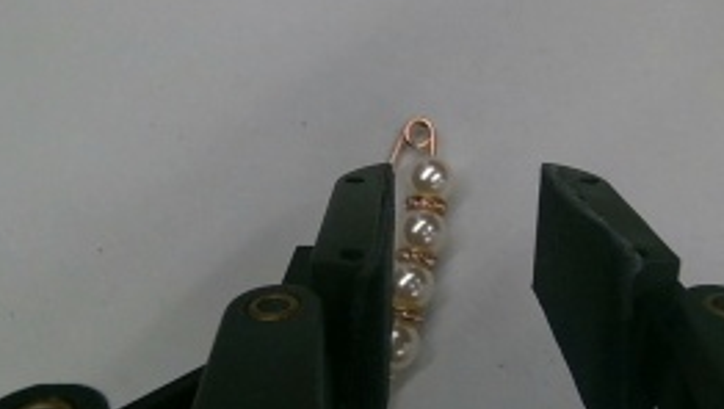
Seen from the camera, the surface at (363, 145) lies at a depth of 0.157m.
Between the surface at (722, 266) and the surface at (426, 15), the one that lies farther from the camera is the surface at (426, 15).
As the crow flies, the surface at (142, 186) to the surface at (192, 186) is 0.013m.
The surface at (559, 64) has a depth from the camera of 0.157m.
